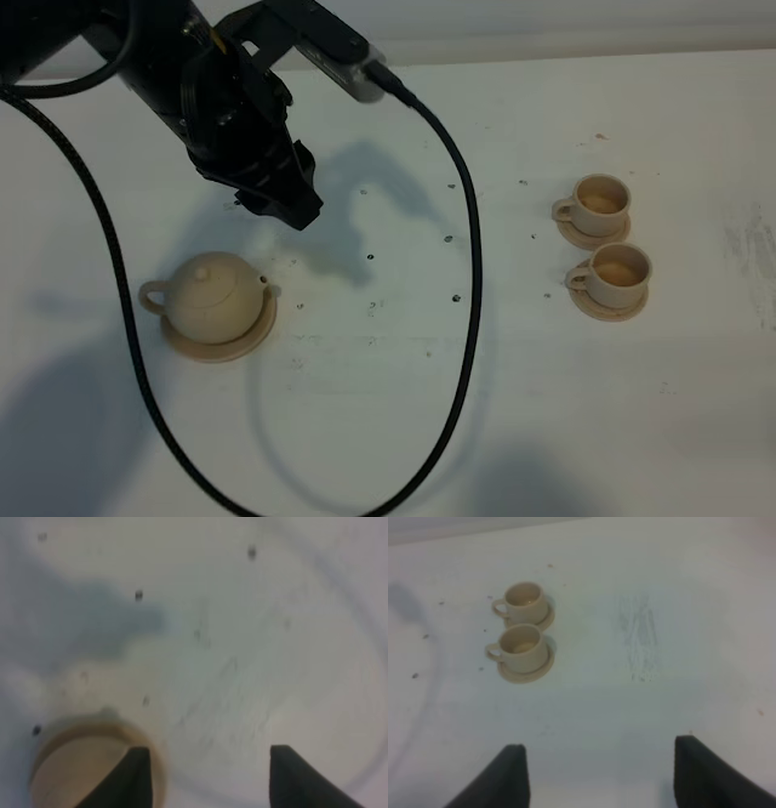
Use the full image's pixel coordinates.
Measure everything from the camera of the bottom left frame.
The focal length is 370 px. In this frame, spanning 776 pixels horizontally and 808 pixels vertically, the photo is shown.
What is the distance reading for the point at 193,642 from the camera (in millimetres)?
302

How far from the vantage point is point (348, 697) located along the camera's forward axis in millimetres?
328

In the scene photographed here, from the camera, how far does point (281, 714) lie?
1.050 feet

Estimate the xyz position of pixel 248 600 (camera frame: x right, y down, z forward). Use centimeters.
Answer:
(4.2, -5.4, 30.7)

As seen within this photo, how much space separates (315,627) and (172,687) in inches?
5.26

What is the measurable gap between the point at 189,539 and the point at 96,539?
0.073 metres

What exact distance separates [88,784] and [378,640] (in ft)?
0.870

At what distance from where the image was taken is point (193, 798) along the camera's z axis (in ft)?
1.041

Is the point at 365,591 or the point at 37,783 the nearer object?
the point at 37,783

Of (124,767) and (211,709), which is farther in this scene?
(211,709)

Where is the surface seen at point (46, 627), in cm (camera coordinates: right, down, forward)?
(-11.6, -2.8, 28.5)

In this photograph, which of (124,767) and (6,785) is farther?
(6,785)

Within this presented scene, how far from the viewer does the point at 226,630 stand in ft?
1.003

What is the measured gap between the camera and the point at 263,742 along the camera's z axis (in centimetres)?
32.0

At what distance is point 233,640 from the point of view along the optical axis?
307 millimetres

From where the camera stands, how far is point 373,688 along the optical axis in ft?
1.085

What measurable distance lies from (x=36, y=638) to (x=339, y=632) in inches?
9.82
